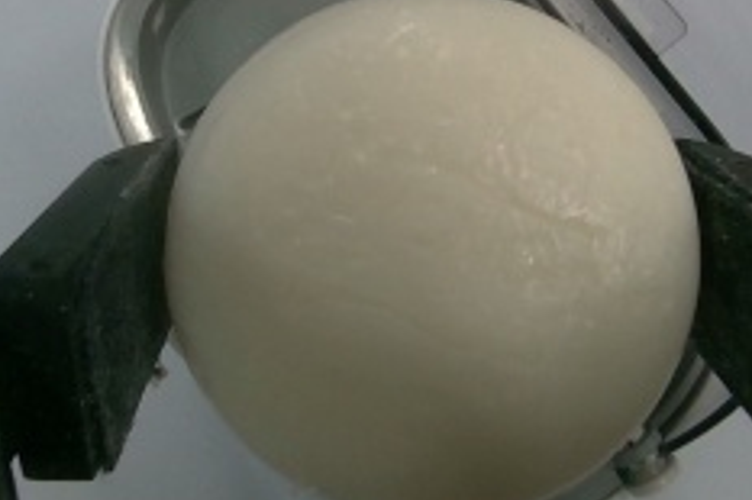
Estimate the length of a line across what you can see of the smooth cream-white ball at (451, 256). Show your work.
Actual span ≈ 6.2 cm
Edges: (166, 256), (698, 256)
Span in pixels = 698 - 166 = 532 px
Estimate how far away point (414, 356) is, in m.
0.072
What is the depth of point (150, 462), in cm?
16.5
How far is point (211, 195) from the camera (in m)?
0.079
